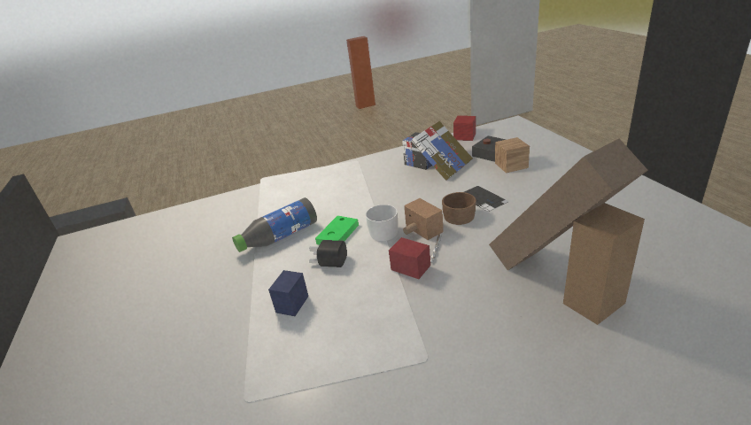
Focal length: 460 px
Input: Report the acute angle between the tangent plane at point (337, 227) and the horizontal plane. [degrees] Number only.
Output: 0
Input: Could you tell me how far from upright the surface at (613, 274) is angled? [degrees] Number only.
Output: 0
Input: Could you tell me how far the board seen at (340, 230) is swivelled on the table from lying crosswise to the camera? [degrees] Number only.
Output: 63
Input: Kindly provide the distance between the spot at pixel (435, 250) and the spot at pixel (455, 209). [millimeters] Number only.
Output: 91
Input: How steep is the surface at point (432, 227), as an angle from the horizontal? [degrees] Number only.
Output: 90
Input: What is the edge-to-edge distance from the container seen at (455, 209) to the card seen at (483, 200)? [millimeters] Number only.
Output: 21
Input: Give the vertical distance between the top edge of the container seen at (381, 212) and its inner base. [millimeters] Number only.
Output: 41
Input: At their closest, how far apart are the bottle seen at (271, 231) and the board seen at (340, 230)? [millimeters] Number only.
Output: 28
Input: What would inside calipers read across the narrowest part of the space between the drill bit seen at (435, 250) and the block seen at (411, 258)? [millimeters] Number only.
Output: 5
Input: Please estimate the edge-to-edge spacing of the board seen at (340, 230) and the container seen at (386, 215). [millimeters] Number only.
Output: 30
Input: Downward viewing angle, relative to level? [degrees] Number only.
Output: 32
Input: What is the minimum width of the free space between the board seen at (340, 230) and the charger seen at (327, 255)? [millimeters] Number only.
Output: 16
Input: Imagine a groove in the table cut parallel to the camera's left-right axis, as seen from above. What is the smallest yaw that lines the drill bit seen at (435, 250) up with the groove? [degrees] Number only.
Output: 73
